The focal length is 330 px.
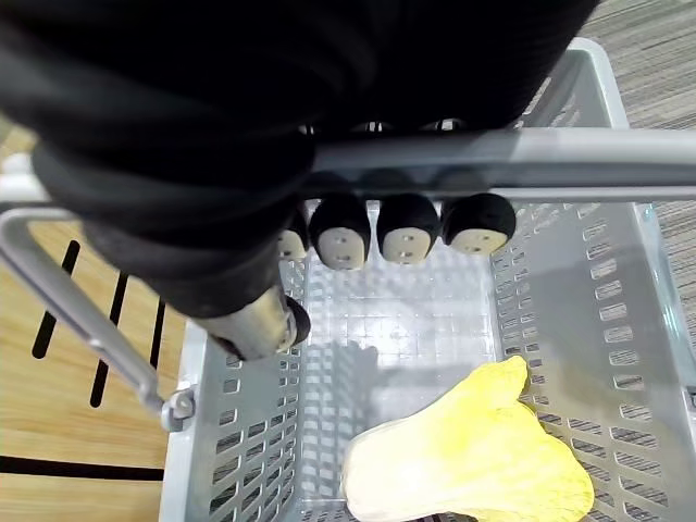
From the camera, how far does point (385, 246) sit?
90 millimetres

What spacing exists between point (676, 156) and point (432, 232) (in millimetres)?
55

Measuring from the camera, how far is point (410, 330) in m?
0.346

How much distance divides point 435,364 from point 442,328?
0.123ft

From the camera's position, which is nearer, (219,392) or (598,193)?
(598,193)

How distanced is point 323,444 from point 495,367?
0.179 metres

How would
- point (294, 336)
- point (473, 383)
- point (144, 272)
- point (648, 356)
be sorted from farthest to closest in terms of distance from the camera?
point (473, 383)
point (648, 356)
point (294, 336)
point (144, 272)

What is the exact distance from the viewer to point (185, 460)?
167 mm

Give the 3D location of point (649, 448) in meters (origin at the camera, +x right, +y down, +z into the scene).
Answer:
(0.165, 0.093, 0.171)

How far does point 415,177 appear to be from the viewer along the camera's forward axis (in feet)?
0.261

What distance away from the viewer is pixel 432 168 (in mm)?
77

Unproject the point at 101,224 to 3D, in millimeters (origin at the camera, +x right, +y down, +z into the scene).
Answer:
(-40, -8, 55)

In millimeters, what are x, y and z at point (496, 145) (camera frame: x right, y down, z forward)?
(35, -29, 74)

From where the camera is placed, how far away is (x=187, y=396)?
171 millimetres

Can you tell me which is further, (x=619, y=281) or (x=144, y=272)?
(x=619, y=281)

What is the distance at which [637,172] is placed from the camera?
0.247 ft

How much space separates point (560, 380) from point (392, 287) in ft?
0.559

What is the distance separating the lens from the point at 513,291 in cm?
30.0

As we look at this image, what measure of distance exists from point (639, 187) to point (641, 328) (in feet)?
0.464

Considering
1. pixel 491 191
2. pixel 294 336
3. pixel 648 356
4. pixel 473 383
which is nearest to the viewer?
pixel 491 191

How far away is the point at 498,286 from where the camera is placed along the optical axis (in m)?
0.329

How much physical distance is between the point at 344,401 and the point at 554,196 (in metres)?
0.294

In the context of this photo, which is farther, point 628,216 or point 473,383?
point 473,383
